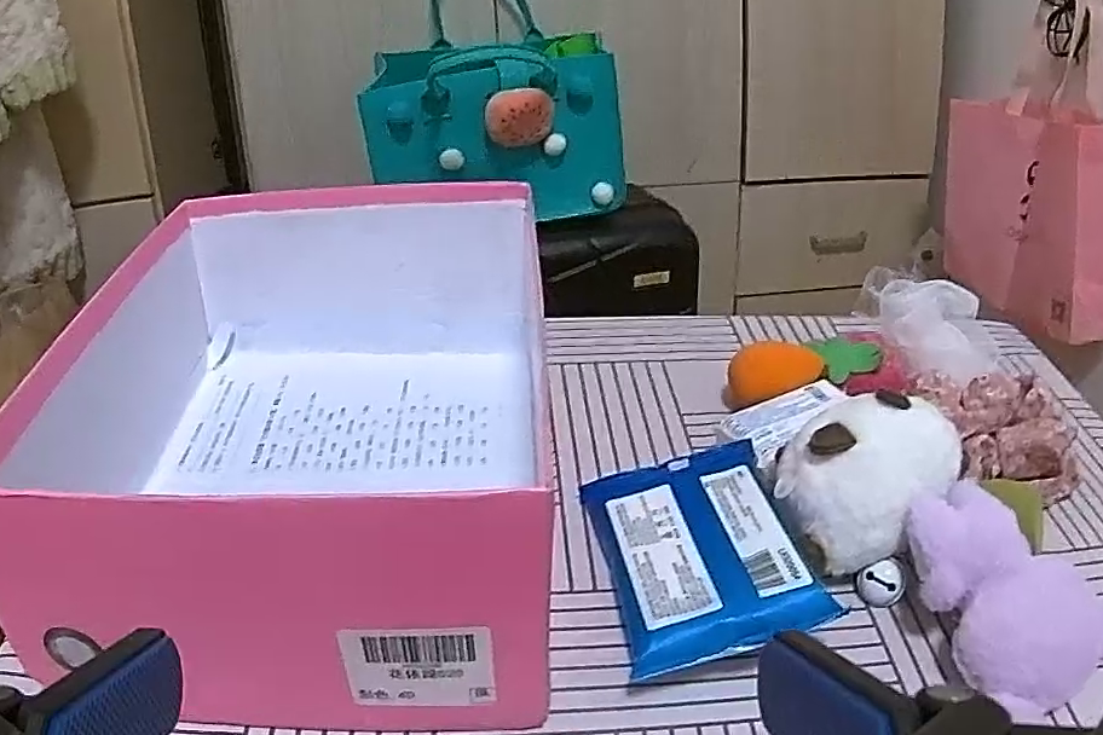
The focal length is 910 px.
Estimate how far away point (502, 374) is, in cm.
52.3
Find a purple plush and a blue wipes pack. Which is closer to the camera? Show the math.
Purple plush: at (1014, 607), depth ~ 29.1 cm
Blue wipes pack: at (705, 559), depth ~ 35.1 cm
Compare the depths: 29.1 < 35.1
Answer: purple plush
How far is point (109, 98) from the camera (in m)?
1.209
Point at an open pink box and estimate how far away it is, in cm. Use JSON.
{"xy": [258, 553], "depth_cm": 26.5}
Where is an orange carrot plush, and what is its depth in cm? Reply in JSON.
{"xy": [778, 368], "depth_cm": 46.0}
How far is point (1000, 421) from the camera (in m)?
0.402
